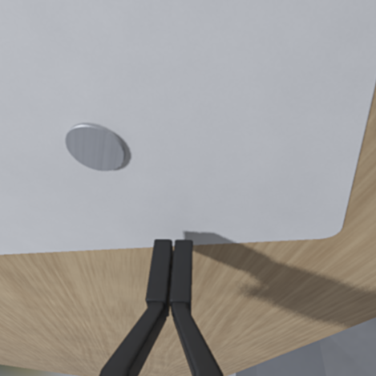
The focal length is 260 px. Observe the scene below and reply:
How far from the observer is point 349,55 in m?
0.064

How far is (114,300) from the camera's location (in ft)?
0.766

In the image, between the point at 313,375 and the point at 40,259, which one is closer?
the point at 40,259

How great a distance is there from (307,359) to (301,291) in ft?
7.707

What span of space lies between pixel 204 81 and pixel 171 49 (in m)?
0.012

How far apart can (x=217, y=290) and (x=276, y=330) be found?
0.343 ft

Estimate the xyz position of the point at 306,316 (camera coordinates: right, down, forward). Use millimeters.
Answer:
(96, 103, 210)

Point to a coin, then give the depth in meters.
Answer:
[95, 147], 0.095 meters

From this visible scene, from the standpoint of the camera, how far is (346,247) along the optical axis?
0.427 ft

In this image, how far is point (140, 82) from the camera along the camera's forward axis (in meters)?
0.076

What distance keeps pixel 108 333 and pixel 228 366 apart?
0.700ft

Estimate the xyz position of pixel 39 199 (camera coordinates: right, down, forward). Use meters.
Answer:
(-0.072, 0.005, 0.127)

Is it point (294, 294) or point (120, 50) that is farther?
point (294, 294)

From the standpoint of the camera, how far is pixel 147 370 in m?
0.559

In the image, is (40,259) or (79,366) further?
(79,366)

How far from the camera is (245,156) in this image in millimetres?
93

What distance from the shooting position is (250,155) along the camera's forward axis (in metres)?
0.092

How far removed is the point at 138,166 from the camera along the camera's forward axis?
103mm
